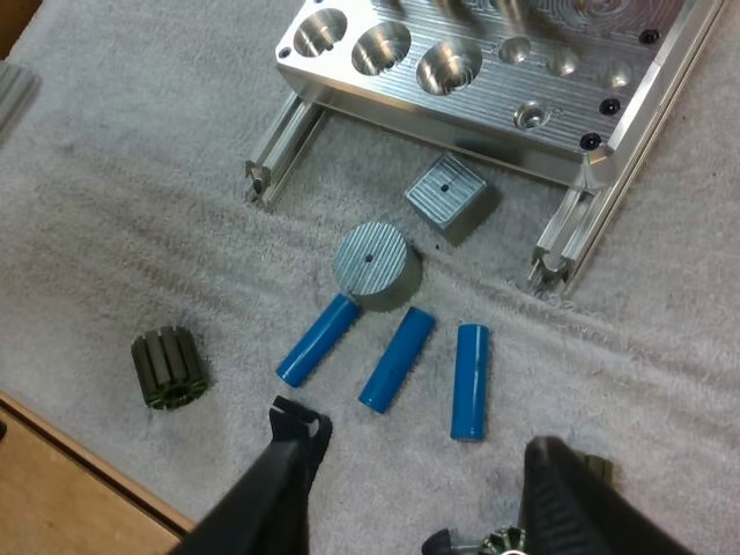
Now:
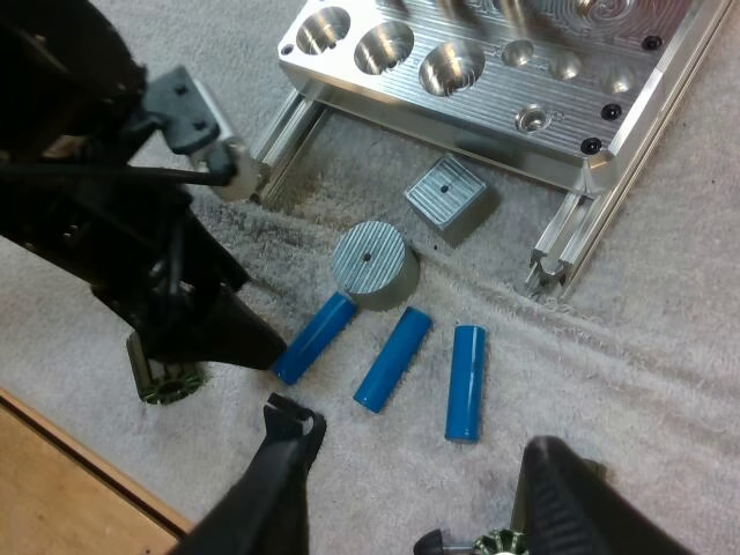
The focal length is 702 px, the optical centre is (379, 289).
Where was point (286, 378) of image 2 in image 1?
[290, 381]
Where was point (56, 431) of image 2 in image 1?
[63, 439]
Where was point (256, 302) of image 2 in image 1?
[259, 305]
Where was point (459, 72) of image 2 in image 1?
[457, 70]
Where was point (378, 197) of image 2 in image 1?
[379, 197]
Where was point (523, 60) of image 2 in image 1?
[520, 57]
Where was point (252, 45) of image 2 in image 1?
[250, 49]
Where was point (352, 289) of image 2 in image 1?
[354, 290]
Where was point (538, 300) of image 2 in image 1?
[541, 297]
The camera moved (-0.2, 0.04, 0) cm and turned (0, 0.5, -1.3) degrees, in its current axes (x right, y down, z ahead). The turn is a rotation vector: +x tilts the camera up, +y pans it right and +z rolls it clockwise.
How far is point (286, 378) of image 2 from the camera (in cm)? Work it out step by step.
In image 1: (290, 381)
Lens distortion: small
Corrected for the turn = (290, 381) rotated by (0, -0.5, 1.3) degrees = (282, 379)
Disparity in x = 282 - 286 = -4 px, too small to triangulate
Estimated depth ≈ 43.5 cm
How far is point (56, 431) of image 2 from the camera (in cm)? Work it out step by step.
In image 1: (63, 439)
Lens distortion: small
Corrected for the turn = (63, 439) rotated by (0, -0.5, 1.3) degrees = (52, 432)
Disparity in x = 52 - 56 = -4 px, too small to triangulate
Estimated depth ≈ 50.2 cm
